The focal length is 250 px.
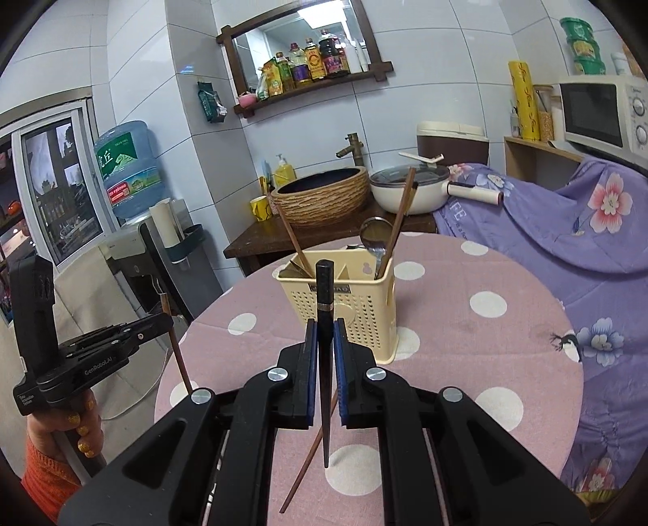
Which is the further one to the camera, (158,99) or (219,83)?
(219,83)

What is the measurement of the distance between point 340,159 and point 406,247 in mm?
693

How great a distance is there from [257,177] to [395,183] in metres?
0.808

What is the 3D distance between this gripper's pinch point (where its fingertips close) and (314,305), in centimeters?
19.0

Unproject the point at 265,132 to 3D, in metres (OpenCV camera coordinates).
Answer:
(-0.294, -0.647, 1.114)

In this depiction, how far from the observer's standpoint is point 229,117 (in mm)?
1011

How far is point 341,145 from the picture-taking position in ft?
3.545

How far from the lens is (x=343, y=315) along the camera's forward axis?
30.6 centimetres

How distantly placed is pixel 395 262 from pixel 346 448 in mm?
417

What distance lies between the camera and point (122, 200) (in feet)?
2.338

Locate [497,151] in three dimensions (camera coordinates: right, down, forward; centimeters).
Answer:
(83.7, -53.1, 90.0)

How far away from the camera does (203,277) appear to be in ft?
3.397

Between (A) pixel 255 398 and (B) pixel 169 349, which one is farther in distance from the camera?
(B) pixel 169 349

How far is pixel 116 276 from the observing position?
2.780 feet

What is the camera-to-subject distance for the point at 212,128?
89.4 centimetres

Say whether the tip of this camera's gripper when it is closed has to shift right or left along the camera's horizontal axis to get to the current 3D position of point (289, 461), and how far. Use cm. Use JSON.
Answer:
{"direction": "left", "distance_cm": 4.3}

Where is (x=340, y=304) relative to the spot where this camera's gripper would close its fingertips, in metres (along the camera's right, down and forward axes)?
(0.019, 0.015, 0.166)

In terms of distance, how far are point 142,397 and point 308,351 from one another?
133.4 centimetres

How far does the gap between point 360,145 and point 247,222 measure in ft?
2.055

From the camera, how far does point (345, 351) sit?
95 millimetres

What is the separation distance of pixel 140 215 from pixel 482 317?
112.4 centimetres

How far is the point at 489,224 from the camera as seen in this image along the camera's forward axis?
607 millimetres

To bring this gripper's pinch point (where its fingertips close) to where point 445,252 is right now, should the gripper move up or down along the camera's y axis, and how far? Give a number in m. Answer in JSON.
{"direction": "up", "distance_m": 0.058}

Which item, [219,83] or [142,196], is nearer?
[142,196]

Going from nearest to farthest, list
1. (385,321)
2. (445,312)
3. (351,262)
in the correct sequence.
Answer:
(385,321), (351,262), (445,312)

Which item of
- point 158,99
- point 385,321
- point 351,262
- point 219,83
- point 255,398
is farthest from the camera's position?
point 219,83

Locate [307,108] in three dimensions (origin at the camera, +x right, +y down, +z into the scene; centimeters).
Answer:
(-7.7, -71.8, 101.5)
